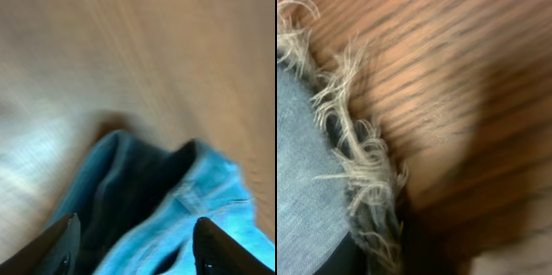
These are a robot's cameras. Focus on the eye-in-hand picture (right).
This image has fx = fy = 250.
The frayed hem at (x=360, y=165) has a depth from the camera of ten centimetres.
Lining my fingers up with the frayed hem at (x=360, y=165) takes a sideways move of one centimetre left.
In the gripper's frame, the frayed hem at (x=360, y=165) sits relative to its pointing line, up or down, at two centimetres up.
